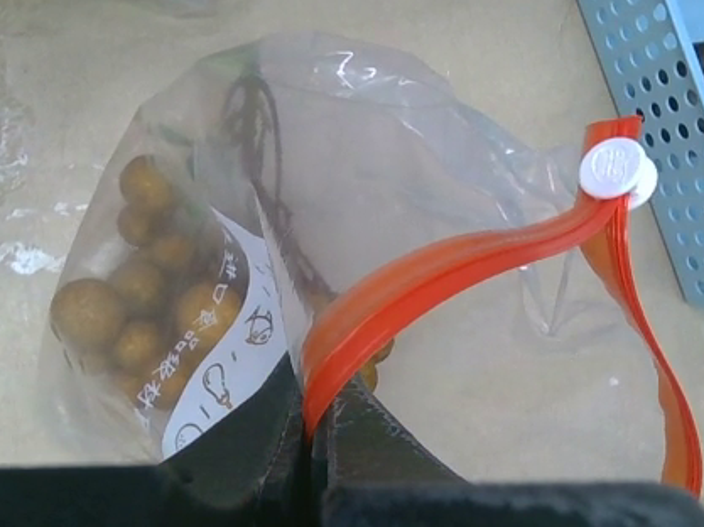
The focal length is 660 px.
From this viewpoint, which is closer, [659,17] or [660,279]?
[659,17]

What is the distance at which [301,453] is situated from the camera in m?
0.09

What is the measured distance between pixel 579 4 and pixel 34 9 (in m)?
0.30

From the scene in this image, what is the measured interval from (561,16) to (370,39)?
11.6 centimetres

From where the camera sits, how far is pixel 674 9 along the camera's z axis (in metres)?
0.30

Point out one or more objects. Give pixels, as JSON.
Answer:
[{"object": "light blue plastic tray", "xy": [644, 107]}, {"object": "clear zip-top bag", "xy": [373, 149]}]

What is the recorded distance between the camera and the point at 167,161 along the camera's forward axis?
0.33 m

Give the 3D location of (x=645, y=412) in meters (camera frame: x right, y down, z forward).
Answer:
(0.175, 0.089, 0.391)

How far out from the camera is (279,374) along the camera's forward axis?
11.7cm

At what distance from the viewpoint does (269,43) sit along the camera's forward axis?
34.8 cm

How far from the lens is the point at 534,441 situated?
0.38 meters

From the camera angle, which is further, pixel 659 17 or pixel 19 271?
pixel 19 271

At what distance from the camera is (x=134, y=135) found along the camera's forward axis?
0.34 metres

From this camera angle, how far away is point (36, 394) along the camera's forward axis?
33.0cm

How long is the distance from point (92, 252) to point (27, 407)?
0.280ft

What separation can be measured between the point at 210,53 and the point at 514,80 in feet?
0.56

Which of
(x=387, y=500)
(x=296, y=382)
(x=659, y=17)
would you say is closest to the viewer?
(x=387, y=500)

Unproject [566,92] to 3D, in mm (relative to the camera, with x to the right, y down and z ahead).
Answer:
(125, -100, 378)
